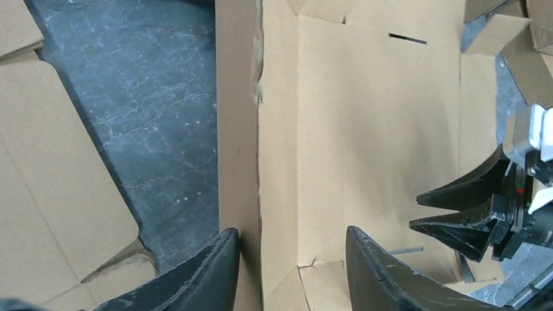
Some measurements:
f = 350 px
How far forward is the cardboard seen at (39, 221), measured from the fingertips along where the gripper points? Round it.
3 inches.

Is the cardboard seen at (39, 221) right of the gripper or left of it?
Left.

